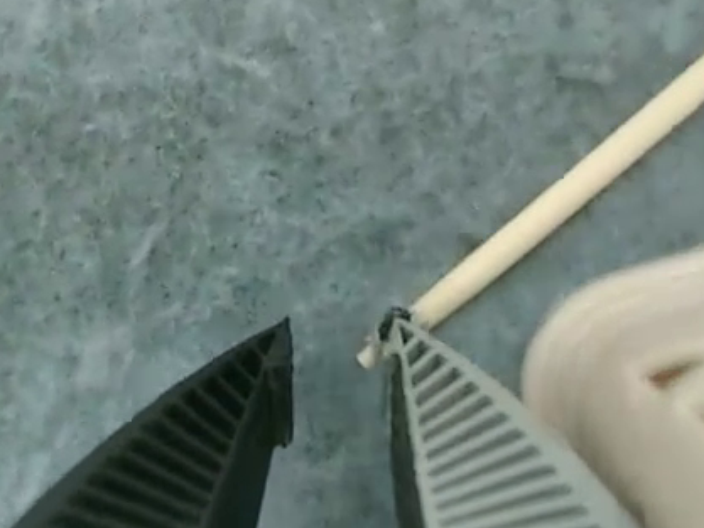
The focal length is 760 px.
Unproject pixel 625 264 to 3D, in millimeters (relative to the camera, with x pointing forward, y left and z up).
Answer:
(127, -45, 0)

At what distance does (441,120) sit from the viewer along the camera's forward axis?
12.7cm

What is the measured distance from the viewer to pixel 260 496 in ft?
0.383

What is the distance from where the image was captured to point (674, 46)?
4.90 inches

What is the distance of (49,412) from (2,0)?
0.072 meters

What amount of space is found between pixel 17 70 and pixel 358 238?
0.067 meters

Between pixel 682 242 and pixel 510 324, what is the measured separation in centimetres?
3.1

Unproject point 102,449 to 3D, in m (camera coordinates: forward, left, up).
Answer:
(0.098, 0.032, -0.024)

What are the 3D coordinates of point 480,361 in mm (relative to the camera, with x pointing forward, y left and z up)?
(129, -21, -16)

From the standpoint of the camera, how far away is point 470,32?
0.126 m

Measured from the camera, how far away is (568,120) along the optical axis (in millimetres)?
126

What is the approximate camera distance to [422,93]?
0.416 feet

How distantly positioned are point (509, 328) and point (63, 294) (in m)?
0.077

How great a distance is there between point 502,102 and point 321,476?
6.9 cm

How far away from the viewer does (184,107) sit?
0.129 m

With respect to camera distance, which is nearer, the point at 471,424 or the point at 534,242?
the point at 471,424

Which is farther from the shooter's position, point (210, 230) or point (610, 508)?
point (210, 230)

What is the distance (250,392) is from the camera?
0.116 m

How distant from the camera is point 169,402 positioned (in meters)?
0.107

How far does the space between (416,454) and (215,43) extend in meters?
0.076
